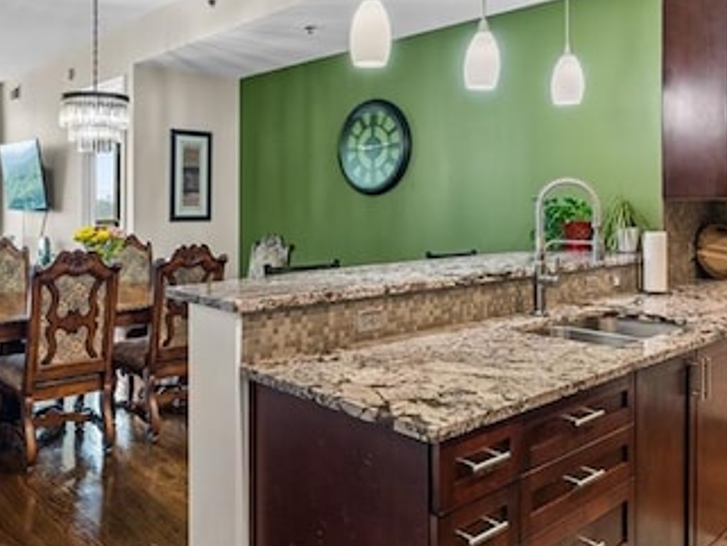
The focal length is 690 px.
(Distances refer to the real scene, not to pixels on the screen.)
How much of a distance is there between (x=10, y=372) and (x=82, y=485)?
0.71 meters

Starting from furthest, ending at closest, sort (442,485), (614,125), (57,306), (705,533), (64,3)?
(64,3)
(614,125)
(57,306)
(705,533)
(442,485)

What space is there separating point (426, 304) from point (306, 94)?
11.8 feet

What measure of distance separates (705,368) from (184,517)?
2.07 m

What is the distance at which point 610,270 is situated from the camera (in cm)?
353

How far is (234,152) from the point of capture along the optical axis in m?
6.28

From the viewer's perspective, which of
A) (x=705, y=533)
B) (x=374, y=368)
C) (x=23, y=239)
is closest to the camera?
(x=374, y=368)

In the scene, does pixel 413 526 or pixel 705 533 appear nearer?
pixel 413 526

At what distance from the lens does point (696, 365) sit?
8.23 feet

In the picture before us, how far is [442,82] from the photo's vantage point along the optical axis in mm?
4720

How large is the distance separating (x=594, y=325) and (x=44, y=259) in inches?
191

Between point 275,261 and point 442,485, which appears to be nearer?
point 442,485

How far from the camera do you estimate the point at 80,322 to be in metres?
3.37

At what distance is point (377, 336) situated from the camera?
2.31 m

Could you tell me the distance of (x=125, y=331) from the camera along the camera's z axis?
4.55m

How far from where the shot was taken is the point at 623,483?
2.14 meters

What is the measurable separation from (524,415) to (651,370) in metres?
0.70

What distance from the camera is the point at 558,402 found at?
1.87m

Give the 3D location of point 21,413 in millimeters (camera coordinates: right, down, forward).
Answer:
(-1738, 709, 3364)

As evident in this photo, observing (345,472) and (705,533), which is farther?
(705,533)

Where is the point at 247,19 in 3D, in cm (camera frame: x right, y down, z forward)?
(-75, -164, 424)

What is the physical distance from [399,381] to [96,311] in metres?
2.17

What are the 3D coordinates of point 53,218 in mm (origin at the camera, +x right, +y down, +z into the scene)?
(-3391, -590, 7092)
